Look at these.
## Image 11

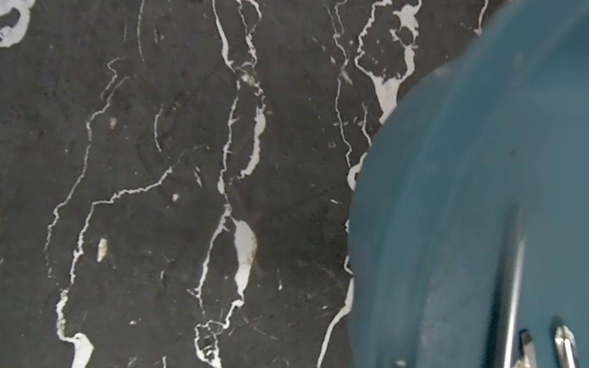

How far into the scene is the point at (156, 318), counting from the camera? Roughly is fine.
Approx. 19 centimetres

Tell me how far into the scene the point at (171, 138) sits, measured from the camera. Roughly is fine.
Approx. 20 centimetres

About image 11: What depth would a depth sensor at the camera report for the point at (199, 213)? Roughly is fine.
Approx. 20 centimetres

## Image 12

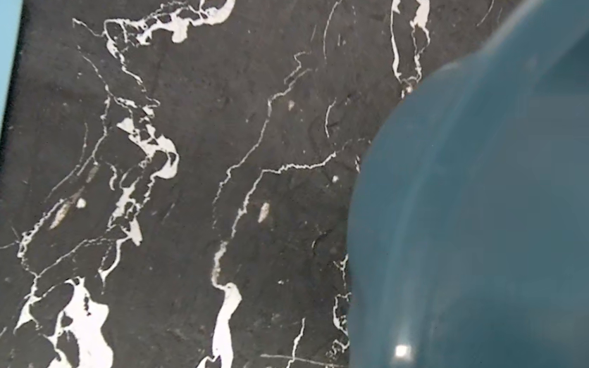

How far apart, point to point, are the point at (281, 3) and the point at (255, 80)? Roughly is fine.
Approx. 4 centimetres

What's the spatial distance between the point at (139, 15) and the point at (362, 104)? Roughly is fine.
Approx. 10 centimetres

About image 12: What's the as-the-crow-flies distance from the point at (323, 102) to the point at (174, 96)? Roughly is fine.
Approx. 6 centimetres

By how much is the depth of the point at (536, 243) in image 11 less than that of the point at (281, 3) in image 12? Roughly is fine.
11 centimetres

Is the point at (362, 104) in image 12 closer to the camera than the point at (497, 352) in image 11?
No

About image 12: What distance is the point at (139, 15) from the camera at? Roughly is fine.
Approx. 24 centimetres

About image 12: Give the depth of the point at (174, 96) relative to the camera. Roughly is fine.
Approx. 23 centimetres

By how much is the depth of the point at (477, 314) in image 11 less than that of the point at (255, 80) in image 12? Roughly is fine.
10 centimetres

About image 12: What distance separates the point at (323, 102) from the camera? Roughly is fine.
Approx. 22 centimetres

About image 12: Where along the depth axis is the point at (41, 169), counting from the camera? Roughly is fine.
Approx. 22 centimetres

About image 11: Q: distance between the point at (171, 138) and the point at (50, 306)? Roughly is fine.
Approx. 8 centimetres

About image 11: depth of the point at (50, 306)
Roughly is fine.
Approx. 20 centimetres

